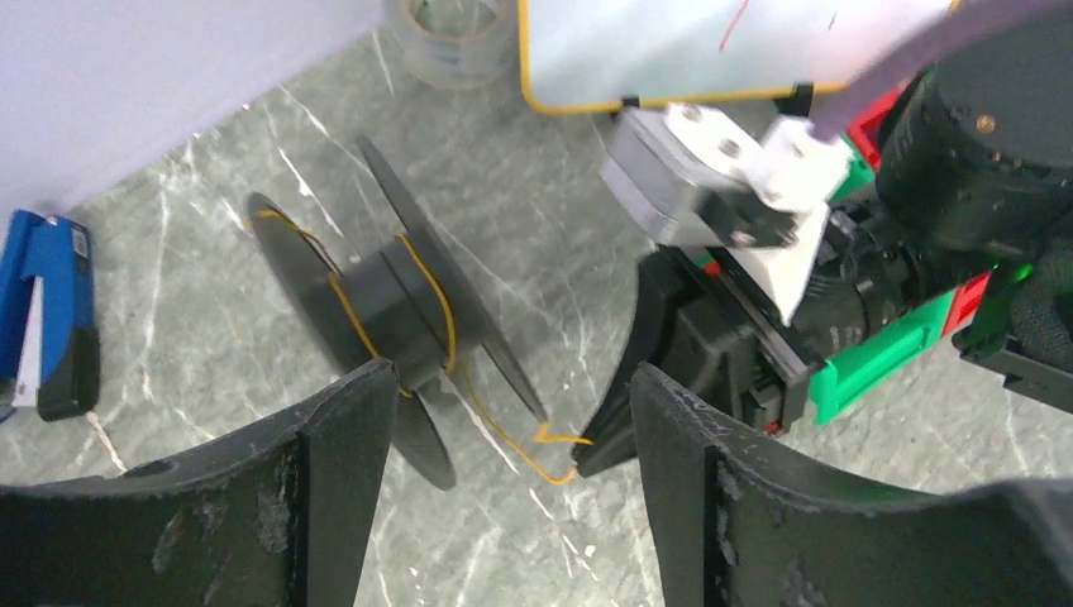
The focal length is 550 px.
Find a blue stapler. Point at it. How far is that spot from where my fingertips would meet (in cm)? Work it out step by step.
Where the fingertips would meet: pixel (512, 371), depth ≈ 14.9 cm
Blue stapler: pixel (49, 342), depth ≈ 37.9 cm
Ahead = object depth - fingertip depth = 37.9 - 14.9 = 23.0 cm
Right of the fingertips ≈ -33.4 cm
Down from the fingertips ≈ 0.7 cm
Total distance = √(ahead² + right² + down²) = √(23.0² + (-33.4)² + 0.7²) = 40.6 cm
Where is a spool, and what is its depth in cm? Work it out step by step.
Location: (385, 285)
Opposite edges: (330, 355), (460, 268)
Span in the image = √((460 - 330)² + (355 - 268)²) = 156 px
True span ≈ 7.4 cm
Depth = focal length · true span / span in the image = 550 · 7.4 / 156 = 26.1 cm
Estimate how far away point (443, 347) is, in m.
0.293
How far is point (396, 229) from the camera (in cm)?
43.8
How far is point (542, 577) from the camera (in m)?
0.398
